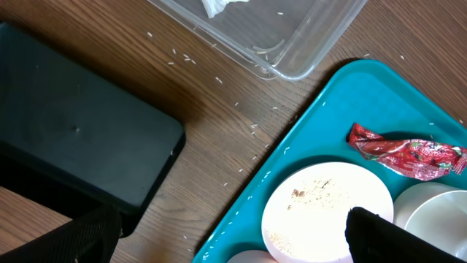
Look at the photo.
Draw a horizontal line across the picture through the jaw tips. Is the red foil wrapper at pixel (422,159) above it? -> Yes
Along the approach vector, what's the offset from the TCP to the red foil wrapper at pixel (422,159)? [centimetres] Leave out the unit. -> 18.2
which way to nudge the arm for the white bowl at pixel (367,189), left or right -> right
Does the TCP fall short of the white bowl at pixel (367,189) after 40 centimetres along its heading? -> No
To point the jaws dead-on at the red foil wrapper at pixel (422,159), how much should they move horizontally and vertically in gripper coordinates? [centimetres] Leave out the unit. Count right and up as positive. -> [23.8, -9.0]
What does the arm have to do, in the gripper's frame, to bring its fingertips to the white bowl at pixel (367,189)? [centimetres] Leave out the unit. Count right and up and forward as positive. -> [18.5, -14.4, 18.9]
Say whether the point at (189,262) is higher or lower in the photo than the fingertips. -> Lower
